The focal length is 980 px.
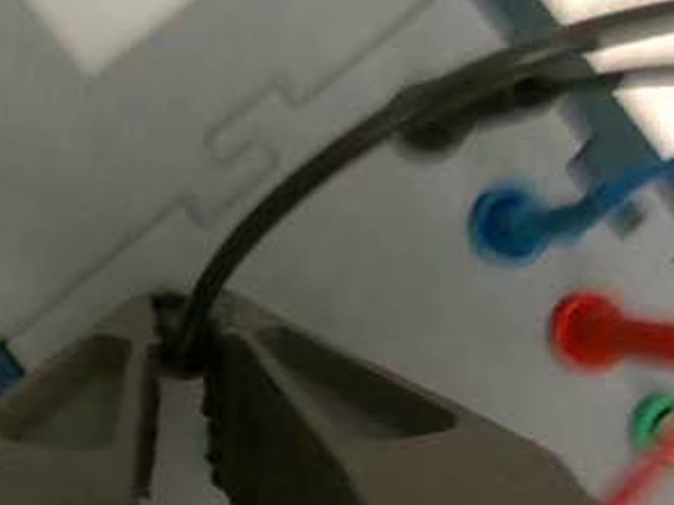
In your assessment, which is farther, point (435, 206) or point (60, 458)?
point (435, 206)

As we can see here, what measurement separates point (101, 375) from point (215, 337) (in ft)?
0.088

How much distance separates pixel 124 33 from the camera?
15.5cm

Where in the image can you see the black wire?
(337, 149)

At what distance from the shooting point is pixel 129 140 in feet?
0.512

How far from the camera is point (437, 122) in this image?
0.171 m

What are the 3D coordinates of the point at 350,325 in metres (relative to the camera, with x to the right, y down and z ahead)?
(0.001, 0.012, 0.169)

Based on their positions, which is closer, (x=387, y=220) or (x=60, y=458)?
(x=60, y=458)

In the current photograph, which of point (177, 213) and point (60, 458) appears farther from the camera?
point (177, 213)

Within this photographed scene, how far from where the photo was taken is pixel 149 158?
157 millimetres

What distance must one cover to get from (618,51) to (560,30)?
14 millimetres

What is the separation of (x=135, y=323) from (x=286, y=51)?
2.46 inches

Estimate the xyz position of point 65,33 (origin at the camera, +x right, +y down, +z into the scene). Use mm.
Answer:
(-44, -36, 152)

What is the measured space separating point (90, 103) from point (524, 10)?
78 millimetres

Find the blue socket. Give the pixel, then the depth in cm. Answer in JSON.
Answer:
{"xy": [510, 222], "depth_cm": 17.5}

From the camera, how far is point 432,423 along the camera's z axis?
0.317ft

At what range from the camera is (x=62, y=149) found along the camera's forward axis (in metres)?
0.153

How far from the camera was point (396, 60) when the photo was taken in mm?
170

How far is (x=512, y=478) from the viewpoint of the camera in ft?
0.283
